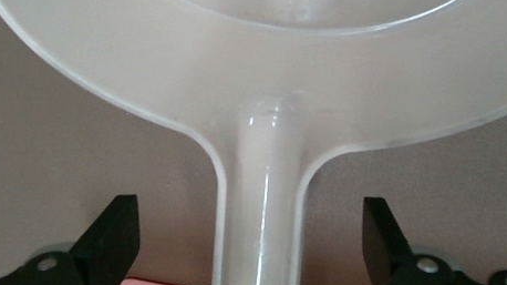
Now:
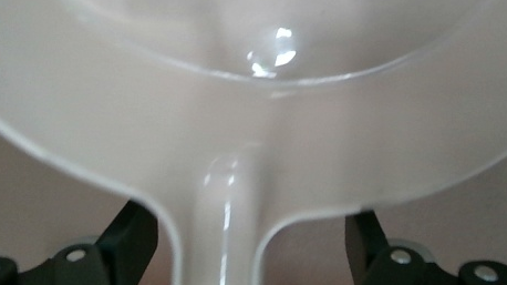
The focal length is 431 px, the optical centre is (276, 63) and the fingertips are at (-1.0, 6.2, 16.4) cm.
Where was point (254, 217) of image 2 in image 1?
[296, 154]
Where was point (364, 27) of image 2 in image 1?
out of view
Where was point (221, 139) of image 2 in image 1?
[261, 82]
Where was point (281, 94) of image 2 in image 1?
[318, 42]
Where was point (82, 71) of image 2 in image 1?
[124, 15]
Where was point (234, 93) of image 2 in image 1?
[271, 41]
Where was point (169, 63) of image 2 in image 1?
[207, 12]
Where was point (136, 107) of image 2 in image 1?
[177, 50]
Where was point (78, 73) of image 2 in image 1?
[120, 16]
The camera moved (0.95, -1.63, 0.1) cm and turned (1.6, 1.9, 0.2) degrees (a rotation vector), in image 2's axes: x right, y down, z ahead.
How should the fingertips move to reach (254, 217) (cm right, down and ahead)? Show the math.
Match in image 1: (296, 154)
Lens distortion: small
With the camera's turn undone = (296, 154) rotated by (-1.6, -1.9, -0.2) degrees = (282, 167)
Disparity in y = 167 − 217 = -50 px
Pixels from centre = 167 − 63 = 104 px
Depth = (focal length × move down − pixels from centre × move ahead) / disparity = (431 × (-1.63) − 104 × 0.1) / (-50) = (-702.53 − 10.4) / (-50) = -712.93 / (-50) = 14.3 cm
Right of the camera = (x − centre x) × depth / focal length = (254 − 276) × 14.3 / 431 = -0.7 cm
Down from the camera = (y − centre y) × depth / focal length = (217 − 63) × 14.3 / 431 = 5.1 cm
From the fingertips = (right, down, depth) − fingertips = (-0.7, 5.1, 14.3) − (-1.0, 6.2, 16.4) = (0.3, -1.1, -2.1) cm
Would the fingertips close on that exact spot? maybe
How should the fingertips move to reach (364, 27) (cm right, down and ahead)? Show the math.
Match in image 1: out of view, so can't triangulate
Depth ≈ 16.9 cm
Right of the camera = (x − centre x) × depth / focal length = (364 − 276) × 16.9 / 431 = 3.5 cm
Down from the camera = (y − centre y) × depth / focal length = (27 − 63) × 16.9 / 431 = -1.4 cm
From the fingertips = (right, down, depth) − fingertips = (3.5, -1.4, 16.9) − (-1.0, 6.2, 16.4) = (4.5, -7.6, 0.5) cm
Would the fingertips close on that exact spot? no
